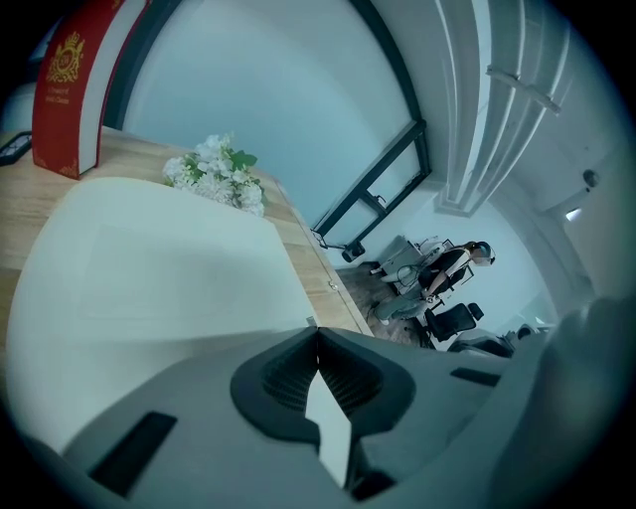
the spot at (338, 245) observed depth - 216 centimetres
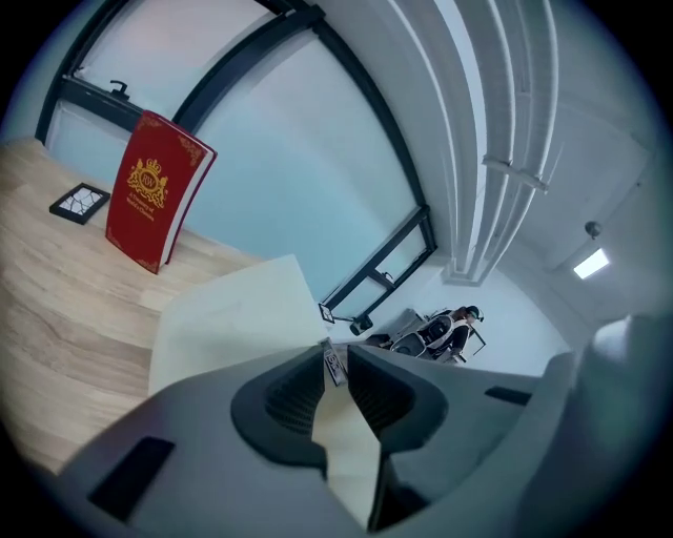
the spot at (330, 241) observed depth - 124 centimetres
